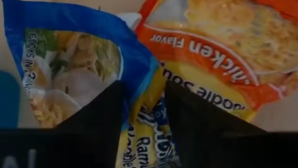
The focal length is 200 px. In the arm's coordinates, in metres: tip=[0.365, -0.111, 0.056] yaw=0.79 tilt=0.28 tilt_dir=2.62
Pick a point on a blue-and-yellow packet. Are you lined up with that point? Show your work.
Blue-and-yellow packet: at (73, 61)
Going straight down, the gripper lands at: (147, 92)
Offset right in the picture ≈ -0.037 m
Offset up in the picture ≈ 0.017 m
Picture right, in the arm's axes = (cos(yaw), sin(yaw)) = (cos(0.79), sin(0.79)) = (0.704, 0.710)
Picture up, in the arm's axes = (-sin(yaw), cos(yaw)) = (-0.710, 0.704)
Move = offset right × picture right + offset up × picture up = -0.037 × (0.704, 0.710) + 0.017 × (-0.710, 0.704) = (-0.038, -0.014) m
Target = tip + move = (0.365, -0.111) + (-0.038, -0.014) = (0.327, -0.125) m
Length of the move = √((-0.038)² + (-0.014)²) = 0.040 m
Lined up (within 0.02 m)? 0.040 ≥ 0.02, so no
